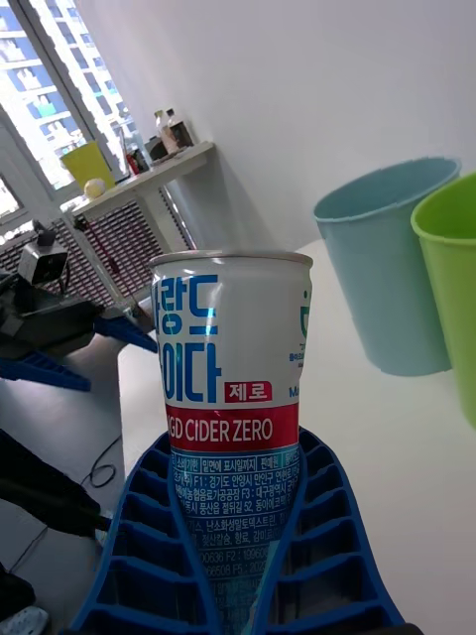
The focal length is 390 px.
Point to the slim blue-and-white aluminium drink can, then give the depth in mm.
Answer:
[233, 397], 104 mm

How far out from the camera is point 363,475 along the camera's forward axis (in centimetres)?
39.9

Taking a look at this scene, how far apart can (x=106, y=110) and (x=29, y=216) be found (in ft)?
3.573

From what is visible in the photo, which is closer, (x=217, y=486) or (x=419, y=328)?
(x=217, y=486)

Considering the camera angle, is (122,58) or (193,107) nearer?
(193,107)

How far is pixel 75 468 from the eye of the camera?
206.7cm

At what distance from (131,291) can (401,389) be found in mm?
3418

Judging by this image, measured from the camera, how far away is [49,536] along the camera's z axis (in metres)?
1.748

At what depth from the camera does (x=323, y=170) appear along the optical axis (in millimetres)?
883

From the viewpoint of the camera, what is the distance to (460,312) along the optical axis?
308 millimetres

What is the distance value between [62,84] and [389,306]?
3495 mm

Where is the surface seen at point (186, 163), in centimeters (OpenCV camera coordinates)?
(-18.9, -63.3, 156.5)

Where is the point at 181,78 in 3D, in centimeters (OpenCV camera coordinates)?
(-19.7, -91.7, 146.5)

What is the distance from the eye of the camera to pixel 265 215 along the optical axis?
1.406 m

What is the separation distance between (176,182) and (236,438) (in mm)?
2799

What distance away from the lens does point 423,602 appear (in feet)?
0.946

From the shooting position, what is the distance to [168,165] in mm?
1507

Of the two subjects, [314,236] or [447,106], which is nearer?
[447,106]
